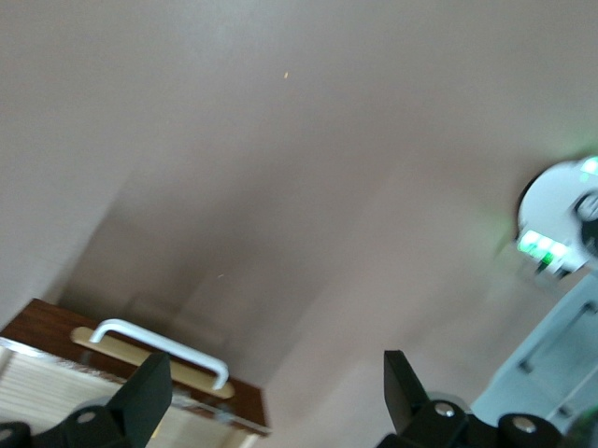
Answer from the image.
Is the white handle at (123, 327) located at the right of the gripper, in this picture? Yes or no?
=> no
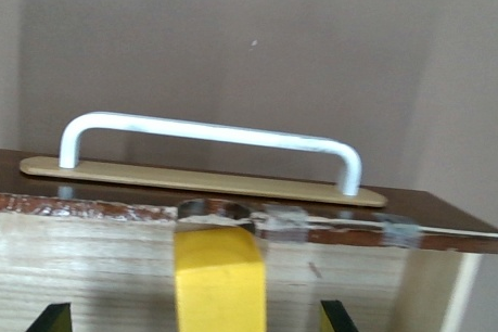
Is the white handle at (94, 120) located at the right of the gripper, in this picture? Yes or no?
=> no
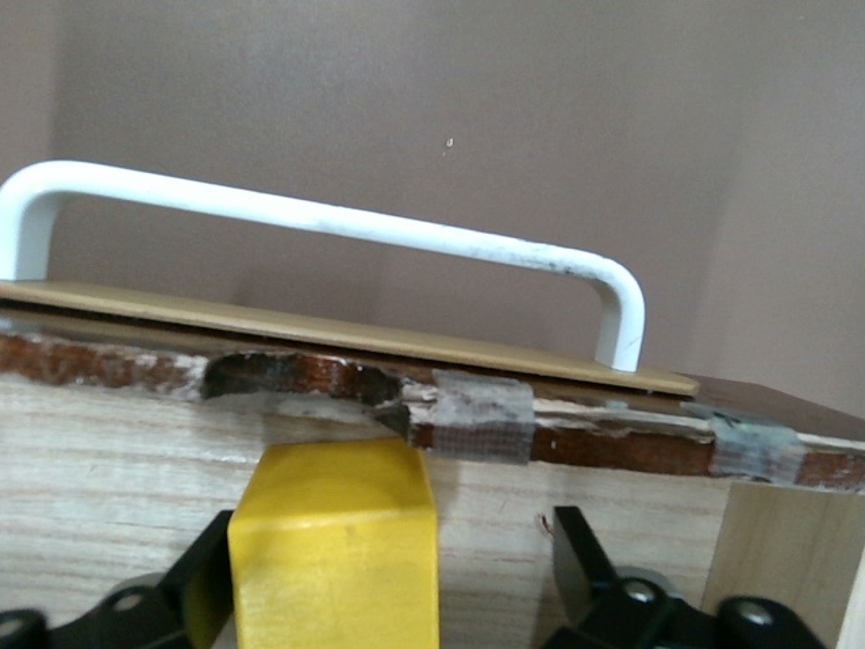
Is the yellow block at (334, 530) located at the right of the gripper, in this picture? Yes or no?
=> no
